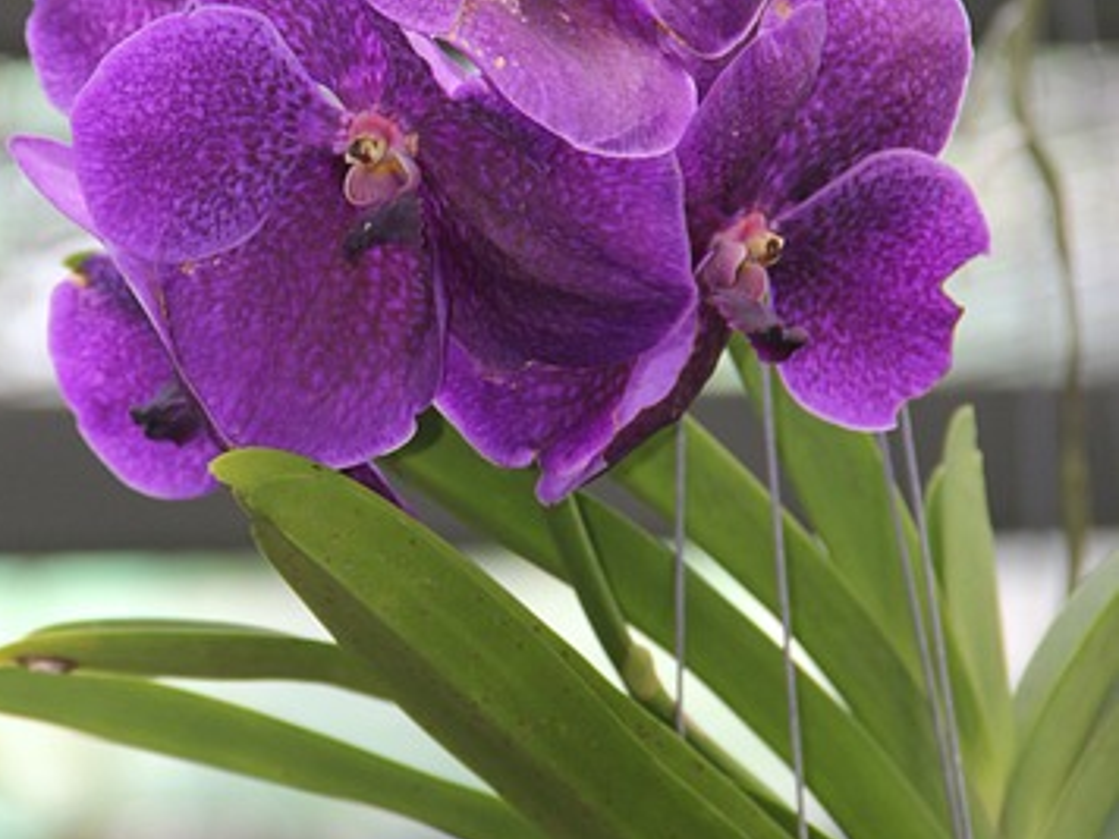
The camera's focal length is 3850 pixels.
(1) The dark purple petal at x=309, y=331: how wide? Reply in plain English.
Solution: The dark purple petal at x=309, y=331 measures 0.045 meters across.
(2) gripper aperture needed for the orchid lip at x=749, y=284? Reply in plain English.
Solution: The real-world width of the orchid lip at x=749, y=284 is close to 0.014 meters.
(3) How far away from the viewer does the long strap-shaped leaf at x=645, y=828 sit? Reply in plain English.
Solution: The camera sees the long strap-shaped leaf at x=645, y=828 at a depth of 0.670 meters.
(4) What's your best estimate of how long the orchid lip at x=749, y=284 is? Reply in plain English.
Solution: In real life, the orchid lip at x=749, y=284 is about 0.024 meters long.
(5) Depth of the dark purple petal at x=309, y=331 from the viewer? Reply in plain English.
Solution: The estimated depth of the dark purple petal at x=309, y=331 from the camera is 0.642 meters.
